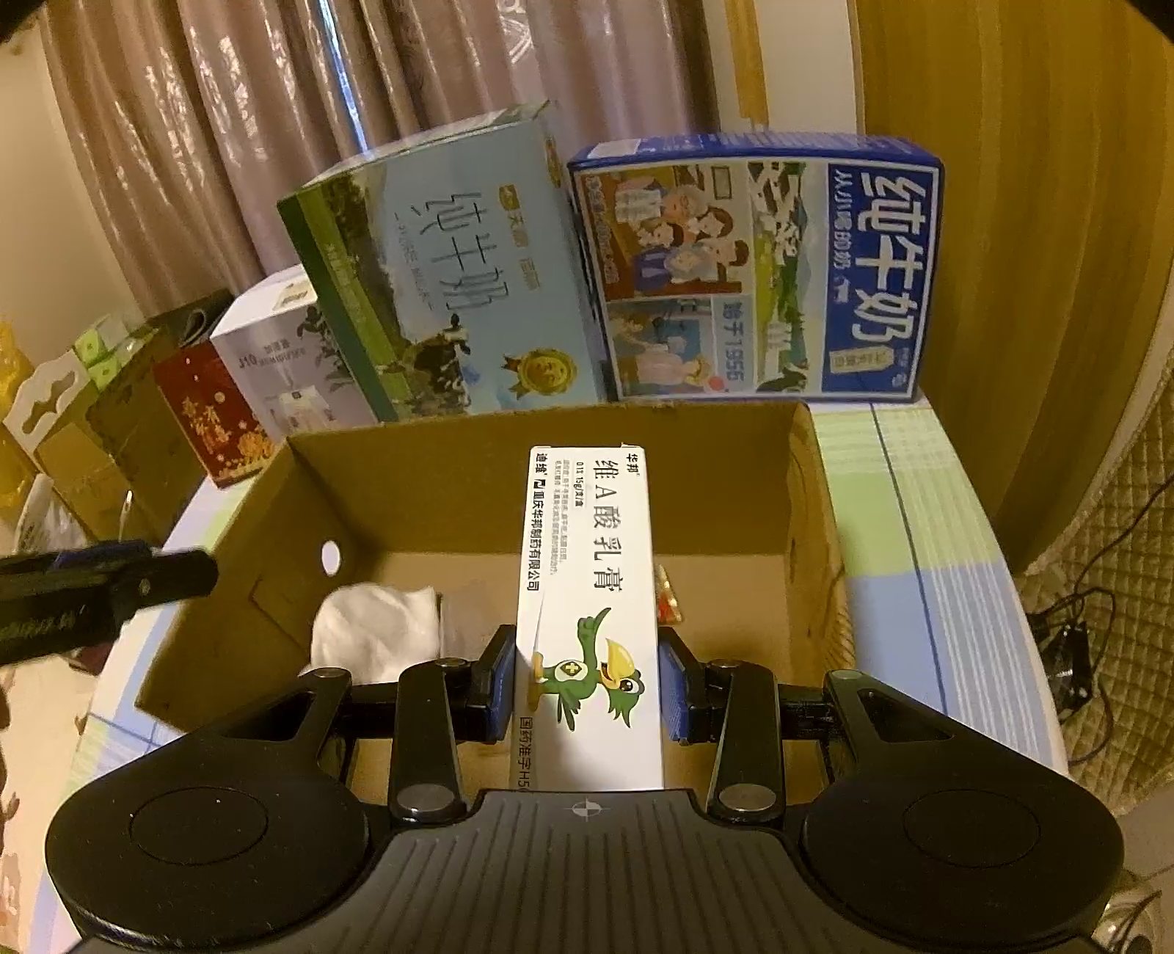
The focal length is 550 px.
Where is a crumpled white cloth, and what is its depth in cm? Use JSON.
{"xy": [378, 639], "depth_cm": 32.8}
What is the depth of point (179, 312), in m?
1.247
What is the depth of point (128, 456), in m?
0.864
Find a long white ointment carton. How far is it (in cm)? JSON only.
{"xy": [588, 588], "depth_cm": 14.1}
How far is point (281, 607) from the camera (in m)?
0.328
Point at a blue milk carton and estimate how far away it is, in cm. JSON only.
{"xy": [756, 272], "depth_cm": 38.3}
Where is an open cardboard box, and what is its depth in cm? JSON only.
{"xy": [477, 502], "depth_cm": 36.1}
